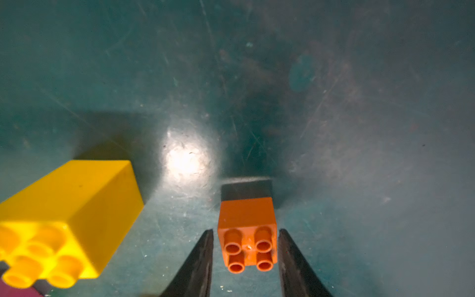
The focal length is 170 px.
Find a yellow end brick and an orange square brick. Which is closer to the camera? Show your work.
Yellow end brick: pixel (66, 221), depth ≈ 5.8 cm
Orange square brick: pixel (246, 224), depth ≈ 8.4 cm
Comparison: 5.8 < 8.4
Closer to the camera: yellow end brick
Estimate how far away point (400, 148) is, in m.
0.092
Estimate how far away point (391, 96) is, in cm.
8.1
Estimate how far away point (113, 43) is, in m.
0.070
